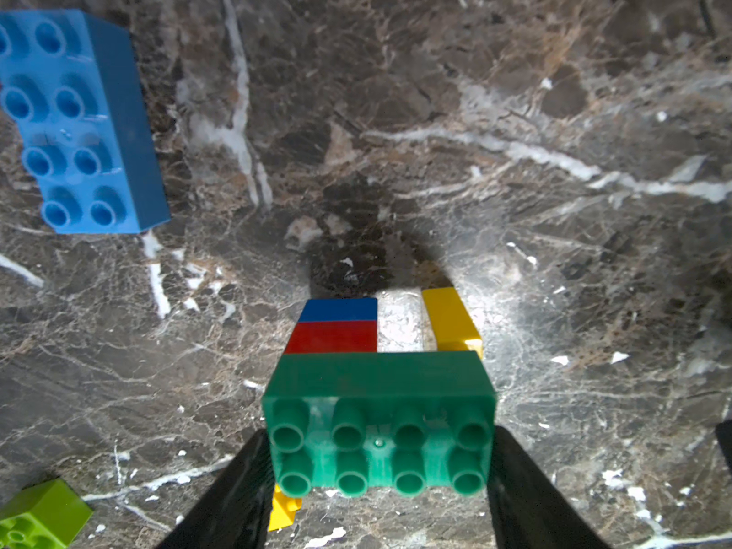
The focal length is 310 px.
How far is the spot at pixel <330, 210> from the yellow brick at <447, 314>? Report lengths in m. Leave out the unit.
0.062
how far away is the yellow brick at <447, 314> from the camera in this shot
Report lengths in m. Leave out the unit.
0.121
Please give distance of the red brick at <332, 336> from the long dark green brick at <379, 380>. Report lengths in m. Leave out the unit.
0.029
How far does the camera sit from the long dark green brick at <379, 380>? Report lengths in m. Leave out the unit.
0.087
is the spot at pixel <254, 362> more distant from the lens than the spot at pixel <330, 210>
Yes.
